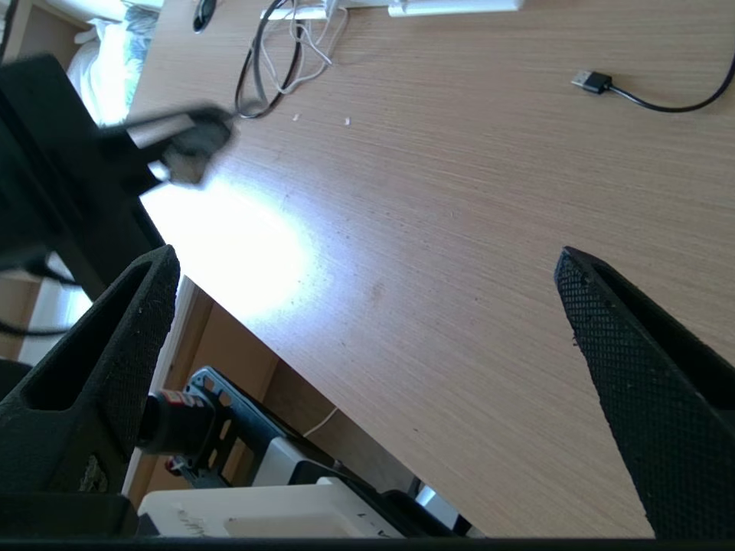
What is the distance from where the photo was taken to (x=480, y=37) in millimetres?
490

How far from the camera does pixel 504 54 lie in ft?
1.534

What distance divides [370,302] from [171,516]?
26.9cm

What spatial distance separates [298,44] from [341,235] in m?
0.316

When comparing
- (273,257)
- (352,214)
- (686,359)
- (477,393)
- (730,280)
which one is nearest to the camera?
(686,359)

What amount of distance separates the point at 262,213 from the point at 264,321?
15.5 cm

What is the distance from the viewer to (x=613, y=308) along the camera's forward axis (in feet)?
0.326

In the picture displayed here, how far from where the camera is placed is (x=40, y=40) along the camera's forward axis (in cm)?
206.0

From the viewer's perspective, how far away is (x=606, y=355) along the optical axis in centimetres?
10.2

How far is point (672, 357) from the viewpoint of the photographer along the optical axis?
0.090 metres

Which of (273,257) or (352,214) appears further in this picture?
(273,257)

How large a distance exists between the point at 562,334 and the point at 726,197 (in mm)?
138

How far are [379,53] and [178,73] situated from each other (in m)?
0.572

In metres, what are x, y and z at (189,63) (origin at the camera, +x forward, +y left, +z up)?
(0.940, 0.350, 0.415)

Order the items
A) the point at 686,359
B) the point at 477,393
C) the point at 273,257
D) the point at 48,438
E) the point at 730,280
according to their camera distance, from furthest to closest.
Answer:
the point at 273,257 → the point at 477,393 → the point at 730,280 → the point at 686,359 → the point at 48,438

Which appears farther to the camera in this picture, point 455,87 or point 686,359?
point 455,87

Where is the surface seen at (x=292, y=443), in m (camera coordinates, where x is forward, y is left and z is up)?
(0.634, 0.099, -0.218)

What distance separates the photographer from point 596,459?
0.357m

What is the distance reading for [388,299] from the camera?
50.9 cm

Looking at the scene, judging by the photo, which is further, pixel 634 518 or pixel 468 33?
pixel 468 33

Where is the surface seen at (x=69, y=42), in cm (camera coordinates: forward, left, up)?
(210.7, 134.1, 104.8)

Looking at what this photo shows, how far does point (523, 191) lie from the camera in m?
0.432

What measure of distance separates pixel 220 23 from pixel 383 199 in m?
0.581
